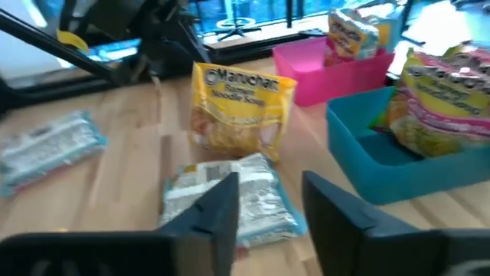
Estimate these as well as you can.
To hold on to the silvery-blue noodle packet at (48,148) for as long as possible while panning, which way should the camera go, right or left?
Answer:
left
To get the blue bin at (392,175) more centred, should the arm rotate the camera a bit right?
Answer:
yes
